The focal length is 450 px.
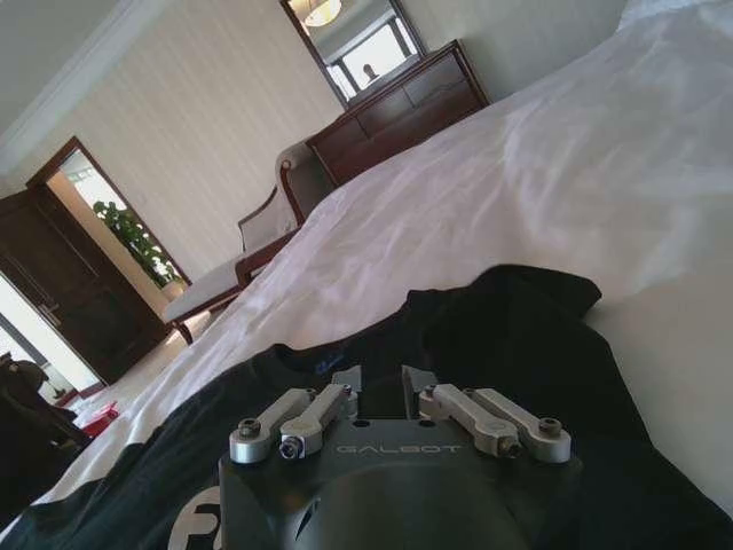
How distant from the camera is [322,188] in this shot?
3.36 meters

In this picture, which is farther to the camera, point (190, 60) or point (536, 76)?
point (190, 60)

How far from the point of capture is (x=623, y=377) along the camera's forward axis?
22.9cm

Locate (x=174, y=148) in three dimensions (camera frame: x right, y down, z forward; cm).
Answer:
(-163.9, -114.4, 391.7)

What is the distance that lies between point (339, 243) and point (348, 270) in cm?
18.3

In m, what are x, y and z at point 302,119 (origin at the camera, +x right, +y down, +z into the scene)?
(-0.461, -1.250, 3.520)

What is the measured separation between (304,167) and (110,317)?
9.936ft

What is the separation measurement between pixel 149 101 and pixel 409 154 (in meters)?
3.32

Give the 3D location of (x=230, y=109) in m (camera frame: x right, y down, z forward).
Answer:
(-1.062, -1.375, 3.628)

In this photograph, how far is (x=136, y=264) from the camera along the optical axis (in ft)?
16.91

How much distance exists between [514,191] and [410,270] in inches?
6.31

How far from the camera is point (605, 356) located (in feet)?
0.77

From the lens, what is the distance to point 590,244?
356 millimetres

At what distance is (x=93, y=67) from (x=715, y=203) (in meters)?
4.55

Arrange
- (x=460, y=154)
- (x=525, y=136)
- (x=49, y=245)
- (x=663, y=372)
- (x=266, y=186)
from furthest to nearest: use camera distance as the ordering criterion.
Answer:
1. (x=49, y=245)
2. (x=266, y=186)
3. (x=460, y=154)
4. (x=525, y=136)
5. (x=663, y=372)

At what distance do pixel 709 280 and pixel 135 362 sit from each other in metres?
5.31

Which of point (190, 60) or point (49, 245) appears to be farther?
point (49, 245)

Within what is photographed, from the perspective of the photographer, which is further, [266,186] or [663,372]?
[266,186]

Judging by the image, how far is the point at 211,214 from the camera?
4.14m

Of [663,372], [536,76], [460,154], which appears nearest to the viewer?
[663,372]

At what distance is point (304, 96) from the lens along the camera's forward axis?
3432 millimetres

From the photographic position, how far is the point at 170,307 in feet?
13.05

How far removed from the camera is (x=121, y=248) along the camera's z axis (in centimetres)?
507.2
